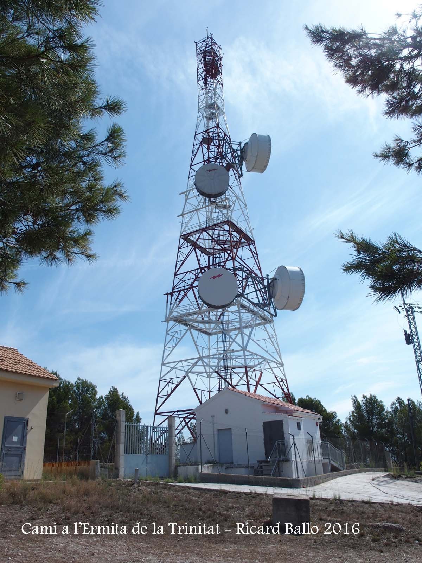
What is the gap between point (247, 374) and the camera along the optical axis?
26.0m

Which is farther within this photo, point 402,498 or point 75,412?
point 75,412

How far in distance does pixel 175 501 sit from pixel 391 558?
5297 millimetres

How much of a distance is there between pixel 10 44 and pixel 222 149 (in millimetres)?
27692

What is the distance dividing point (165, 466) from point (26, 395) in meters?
6.27

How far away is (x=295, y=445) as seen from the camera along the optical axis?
1986 cm

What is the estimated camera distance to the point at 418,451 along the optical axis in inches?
1971

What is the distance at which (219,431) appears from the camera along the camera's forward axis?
22359mm

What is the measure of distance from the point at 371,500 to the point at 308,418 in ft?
35.5

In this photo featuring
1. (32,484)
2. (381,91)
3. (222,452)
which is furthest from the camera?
(222,452)

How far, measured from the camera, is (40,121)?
5078 millimetres

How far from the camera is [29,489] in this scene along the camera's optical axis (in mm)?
10133

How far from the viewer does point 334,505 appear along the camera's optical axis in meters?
11.5

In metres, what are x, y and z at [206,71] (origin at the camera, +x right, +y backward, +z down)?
(-0.30, -35.09, -15.78)

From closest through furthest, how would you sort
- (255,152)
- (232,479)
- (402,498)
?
1. (402,498)
2. (232,479)
3. (255,152)

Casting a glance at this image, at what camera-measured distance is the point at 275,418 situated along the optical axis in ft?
67.9

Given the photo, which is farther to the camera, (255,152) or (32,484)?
(255,152)

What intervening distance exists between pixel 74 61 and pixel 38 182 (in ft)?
6.69

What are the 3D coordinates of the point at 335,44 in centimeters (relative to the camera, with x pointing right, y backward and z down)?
(179, -670, -339)

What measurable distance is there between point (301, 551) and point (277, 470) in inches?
480

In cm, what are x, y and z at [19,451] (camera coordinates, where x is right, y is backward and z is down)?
(-613, -1498, 545)

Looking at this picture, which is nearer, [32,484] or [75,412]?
[32,484]

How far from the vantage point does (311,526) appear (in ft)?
30.1
